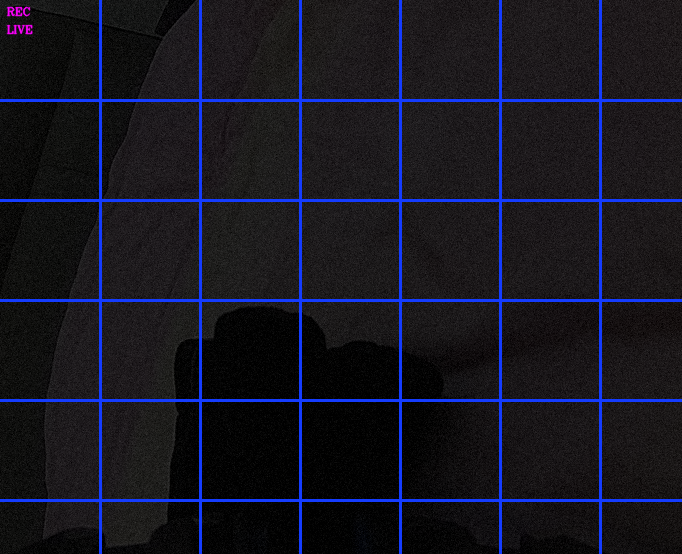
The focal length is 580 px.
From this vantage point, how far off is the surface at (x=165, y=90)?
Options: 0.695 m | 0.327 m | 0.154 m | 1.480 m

0.695 m

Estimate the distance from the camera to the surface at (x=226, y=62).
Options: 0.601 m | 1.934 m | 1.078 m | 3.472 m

0.601 m

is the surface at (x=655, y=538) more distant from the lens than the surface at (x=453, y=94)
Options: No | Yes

No

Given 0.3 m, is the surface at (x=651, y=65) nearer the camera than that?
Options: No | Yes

Yes

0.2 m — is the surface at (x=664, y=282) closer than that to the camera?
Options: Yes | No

Yes

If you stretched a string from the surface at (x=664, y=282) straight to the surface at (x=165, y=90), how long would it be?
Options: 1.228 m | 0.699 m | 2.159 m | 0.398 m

0.699 m

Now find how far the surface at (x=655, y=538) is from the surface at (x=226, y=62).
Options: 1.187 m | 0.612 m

0.612 m

